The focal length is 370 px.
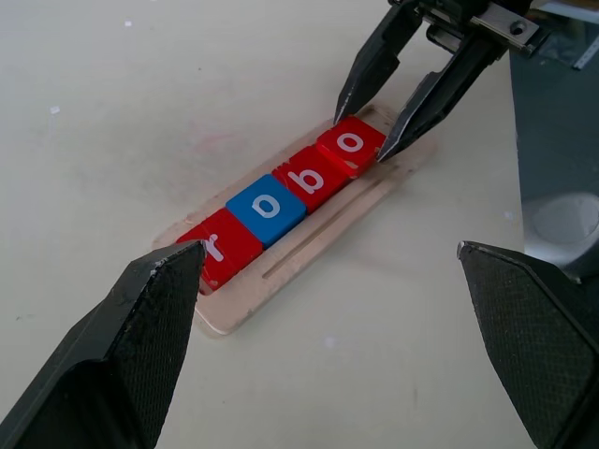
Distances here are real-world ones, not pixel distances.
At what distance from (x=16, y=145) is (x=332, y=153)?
166 millimetres

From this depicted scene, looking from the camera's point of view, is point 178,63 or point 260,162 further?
point 178,63

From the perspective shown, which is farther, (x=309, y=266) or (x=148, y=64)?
(x=148, y=64)

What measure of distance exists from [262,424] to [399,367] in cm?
6.1

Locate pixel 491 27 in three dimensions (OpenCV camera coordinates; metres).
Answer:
(0.088, -0.091, 0.169)

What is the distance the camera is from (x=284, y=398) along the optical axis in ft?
0.48

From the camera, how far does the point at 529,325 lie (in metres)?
0.07

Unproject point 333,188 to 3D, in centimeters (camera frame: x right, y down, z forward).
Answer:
(1.7, -1.9, 19.1)

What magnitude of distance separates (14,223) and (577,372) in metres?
0.21

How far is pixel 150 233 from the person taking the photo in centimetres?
17.5

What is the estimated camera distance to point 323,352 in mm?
157

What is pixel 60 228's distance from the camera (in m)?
0.17

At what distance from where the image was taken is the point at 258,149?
206mm

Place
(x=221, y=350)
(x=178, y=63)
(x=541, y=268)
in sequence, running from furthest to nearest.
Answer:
(x=178, y=63)
(x=221, y=350)
(x=541, y=268)

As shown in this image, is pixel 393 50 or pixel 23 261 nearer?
pixel 23 261

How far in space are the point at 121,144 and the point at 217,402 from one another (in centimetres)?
14.2

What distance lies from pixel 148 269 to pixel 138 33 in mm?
230

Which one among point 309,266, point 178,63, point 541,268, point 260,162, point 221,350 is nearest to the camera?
point 541,268

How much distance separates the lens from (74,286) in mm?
159

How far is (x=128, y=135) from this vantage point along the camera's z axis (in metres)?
0.20

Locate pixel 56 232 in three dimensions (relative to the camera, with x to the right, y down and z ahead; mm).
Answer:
(-113, 3, 170)

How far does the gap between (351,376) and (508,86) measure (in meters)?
0.23

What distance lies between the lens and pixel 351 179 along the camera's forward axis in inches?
7.81
